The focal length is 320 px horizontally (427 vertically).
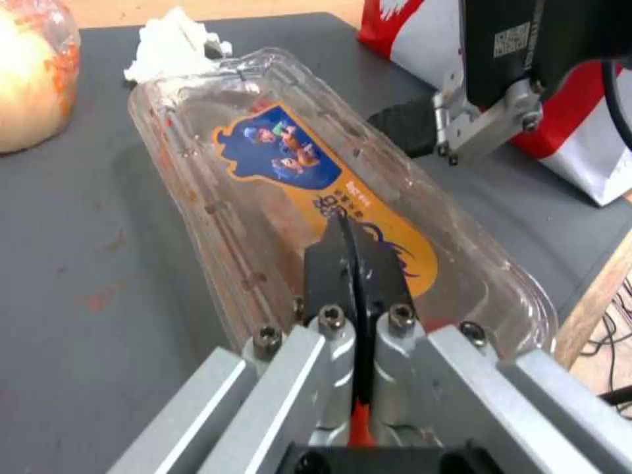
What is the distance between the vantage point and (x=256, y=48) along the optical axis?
12.80 inches

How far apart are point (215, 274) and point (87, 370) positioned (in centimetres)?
5.7

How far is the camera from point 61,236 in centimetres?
15.1

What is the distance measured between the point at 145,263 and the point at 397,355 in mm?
119

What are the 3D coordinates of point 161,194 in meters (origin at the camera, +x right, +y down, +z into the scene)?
(-0.088, -0.019, 0.184)

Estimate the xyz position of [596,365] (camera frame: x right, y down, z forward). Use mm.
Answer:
(924, 312, 1042)

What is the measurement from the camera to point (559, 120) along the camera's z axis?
232 millimetres

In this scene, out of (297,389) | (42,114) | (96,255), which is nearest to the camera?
(297,389)

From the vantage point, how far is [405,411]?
9.4 centimetres

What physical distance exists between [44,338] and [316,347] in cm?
11.0

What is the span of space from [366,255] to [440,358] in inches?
1.87

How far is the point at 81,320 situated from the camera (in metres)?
0.127

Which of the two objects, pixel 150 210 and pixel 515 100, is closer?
pixel 515 100

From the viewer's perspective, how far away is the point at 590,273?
7.57 inches

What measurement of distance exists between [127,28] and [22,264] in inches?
9.59

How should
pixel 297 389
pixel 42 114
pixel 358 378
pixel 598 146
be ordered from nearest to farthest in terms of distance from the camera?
pixel 297 389 → pixel 358 378 → pixel 42 114 → pixel 598 146

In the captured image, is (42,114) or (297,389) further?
(42,114)

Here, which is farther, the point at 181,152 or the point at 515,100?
the point at 181,152

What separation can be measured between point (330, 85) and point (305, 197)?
0.151 metres

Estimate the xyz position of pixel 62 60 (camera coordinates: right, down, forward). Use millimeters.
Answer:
(-158, -84, 198)

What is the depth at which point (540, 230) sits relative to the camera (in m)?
0.208

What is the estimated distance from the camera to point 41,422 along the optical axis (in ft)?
0.343

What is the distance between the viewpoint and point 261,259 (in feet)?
0.527
